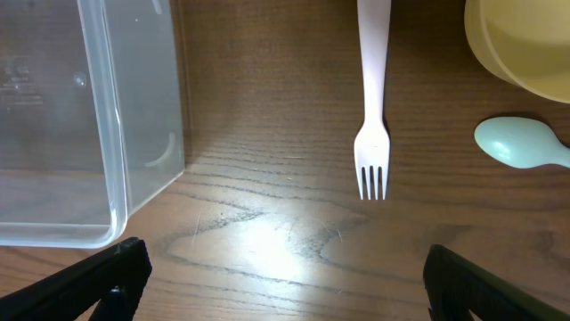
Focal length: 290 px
Operator: Splitting the picture with one vertical line so the fork located at (x=372, y=138) and the light green spoon located at (x=517, y=139) land on different sides, which side gets the light green spoon located at (x=517, y=139): left or right?
Robot: Right
Operator: Starting at the fork located at (x=372, y=138) in the picture, which horizontal direction leads toward the light green spoon located at (x=517, y=139), left or right?
Robot: Right
Operator: Which direction, left or right, would a camera pan that heads toward the container located at (x=92, y=152)?
Robot: Left
Operator: If someone accidentally deleted half the image and the part of the container located at (x=92, y=152) vanished, which half went, left or right?
Robot: Left
